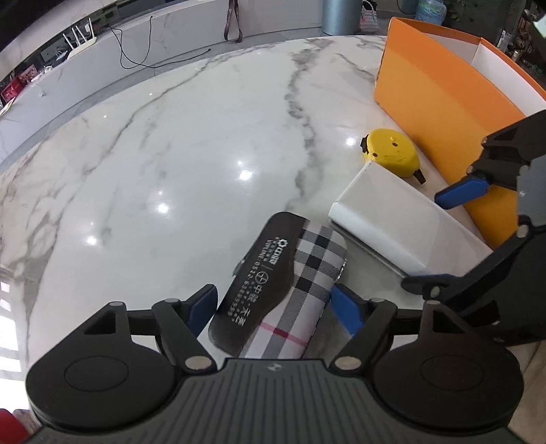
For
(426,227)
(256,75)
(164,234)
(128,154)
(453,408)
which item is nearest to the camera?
(453,408)

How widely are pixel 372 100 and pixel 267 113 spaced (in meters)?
0.136

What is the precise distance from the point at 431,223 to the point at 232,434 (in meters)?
0.183

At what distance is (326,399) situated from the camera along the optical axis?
4.7 centimetres

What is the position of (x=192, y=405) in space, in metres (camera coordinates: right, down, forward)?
(-0.018, 0.039, 0.043)

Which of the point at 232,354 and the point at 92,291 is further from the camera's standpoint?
the point at 92,291

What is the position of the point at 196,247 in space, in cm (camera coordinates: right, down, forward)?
(-6.2, 1.5, 19.6)

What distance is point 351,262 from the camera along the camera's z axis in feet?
0.607

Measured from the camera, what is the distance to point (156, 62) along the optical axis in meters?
1.159

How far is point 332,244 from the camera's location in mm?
169

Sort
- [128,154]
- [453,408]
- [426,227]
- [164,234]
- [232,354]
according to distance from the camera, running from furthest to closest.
[128,154] > [164,234] > [426,227] > [232,354] > [453,408]

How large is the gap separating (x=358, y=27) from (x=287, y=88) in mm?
1553

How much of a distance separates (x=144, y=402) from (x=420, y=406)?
61 mm

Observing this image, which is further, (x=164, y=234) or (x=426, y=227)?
(x=164, y=234)

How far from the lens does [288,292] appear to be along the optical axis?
0.507 feet

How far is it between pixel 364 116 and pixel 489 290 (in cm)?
23.8

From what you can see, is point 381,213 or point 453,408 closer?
point 453,408

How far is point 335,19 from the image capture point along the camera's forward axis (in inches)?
45.28

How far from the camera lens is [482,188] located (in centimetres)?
13.0

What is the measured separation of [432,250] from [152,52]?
162.1cm

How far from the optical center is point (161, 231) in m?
0.203

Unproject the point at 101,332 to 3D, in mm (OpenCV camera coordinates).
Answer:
(-62, 37, 70)

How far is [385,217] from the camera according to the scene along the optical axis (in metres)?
0.167
